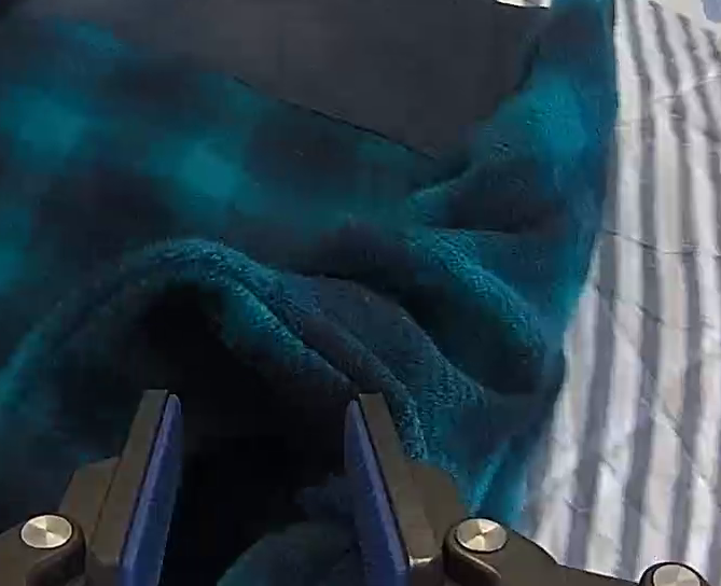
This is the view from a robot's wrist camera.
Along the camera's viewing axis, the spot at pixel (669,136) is 31.0 cm out.
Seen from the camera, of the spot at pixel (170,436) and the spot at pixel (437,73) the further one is the spot at pixel (437,73).
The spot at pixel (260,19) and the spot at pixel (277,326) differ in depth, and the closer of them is the spot at pixel (277,326).
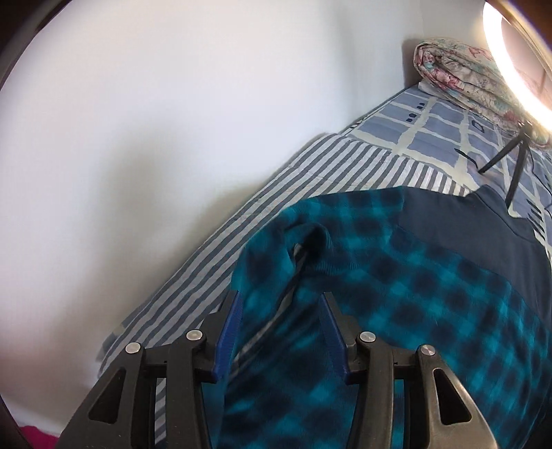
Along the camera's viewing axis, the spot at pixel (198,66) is 25.4 cm out.
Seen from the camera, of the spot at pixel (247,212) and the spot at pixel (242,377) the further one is the spot at pixel (247,212).
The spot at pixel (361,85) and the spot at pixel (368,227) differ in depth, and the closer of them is the spot at pixel (368,227).
